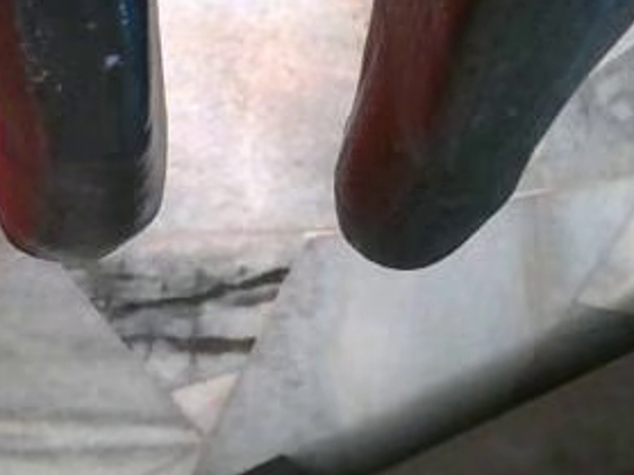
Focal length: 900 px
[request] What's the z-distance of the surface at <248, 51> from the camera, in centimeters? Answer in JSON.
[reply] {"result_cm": 64.9}
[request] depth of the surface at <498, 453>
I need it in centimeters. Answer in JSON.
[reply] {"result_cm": 79.1}
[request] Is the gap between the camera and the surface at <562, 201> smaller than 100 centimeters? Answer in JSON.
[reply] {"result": true}
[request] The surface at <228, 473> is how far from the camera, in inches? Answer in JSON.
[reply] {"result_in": 34.9}
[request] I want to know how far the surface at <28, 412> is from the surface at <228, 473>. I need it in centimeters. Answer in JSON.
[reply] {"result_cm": 21.6}
